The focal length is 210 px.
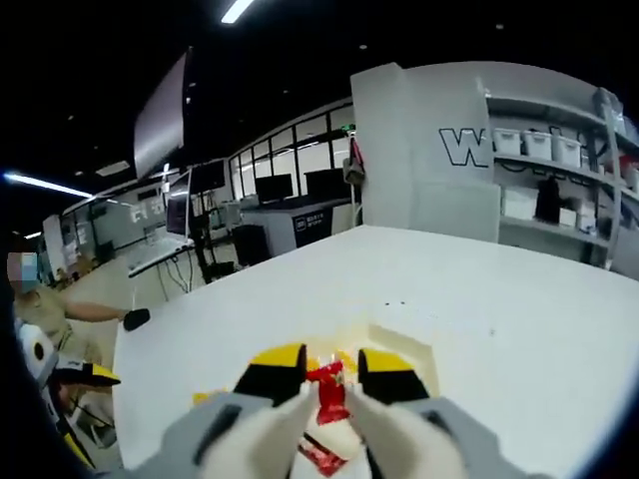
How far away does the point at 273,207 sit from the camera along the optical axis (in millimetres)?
2528

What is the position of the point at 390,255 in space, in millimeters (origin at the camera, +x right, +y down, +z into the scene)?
(203, 15, 675)

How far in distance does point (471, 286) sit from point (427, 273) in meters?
0.132

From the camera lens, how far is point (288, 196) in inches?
113.92

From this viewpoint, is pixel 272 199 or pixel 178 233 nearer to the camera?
pixel 178 233

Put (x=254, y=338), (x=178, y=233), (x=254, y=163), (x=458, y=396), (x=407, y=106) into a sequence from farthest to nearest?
(x=254, y=163) > (x=407, y=106) > (x=178, y=233) > (x=254, y=338) > (x=458, y=396)

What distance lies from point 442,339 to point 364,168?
2.461 metres

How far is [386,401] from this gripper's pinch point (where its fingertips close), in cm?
7.0

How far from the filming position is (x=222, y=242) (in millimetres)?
4021

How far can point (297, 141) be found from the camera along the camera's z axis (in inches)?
152.82

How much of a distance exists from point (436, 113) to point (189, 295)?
270.5 centimetres

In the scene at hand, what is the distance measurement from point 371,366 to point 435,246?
2.427ft

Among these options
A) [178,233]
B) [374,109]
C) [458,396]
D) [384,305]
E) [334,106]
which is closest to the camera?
[458,396]

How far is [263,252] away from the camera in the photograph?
99.93 inches

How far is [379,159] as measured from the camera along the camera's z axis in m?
2.291

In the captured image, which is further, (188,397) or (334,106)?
(334,106)

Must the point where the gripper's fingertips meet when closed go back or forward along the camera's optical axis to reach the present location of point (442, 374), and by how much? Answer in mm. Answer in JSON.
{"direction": "forward", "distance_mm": 103}

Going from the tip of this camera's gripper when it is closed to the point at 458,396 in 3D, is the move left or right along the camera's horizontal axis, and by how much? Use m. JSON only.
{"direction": "right", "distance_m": 0.160}

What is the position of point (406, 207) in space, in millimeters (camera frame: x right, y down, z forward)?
(899, -517, 2292)

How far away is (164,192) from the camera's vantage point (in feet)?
15.236

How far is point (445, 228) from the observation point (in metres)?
0.874

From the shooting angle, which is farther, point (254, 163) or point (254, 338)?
point (254, 163)

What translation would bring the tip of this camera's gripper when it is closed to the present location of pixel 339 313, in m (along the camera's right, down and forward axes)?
(0.009, 0.071, 0.284)

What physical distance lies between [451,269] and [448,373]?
1.220ft

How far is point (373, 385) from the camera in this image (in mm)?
69

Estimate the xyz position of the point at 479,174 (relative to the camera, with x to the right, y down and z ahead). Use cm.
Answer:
(162.2, -83.8, 172.9)

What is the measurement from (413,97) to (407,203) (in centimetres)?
134.2
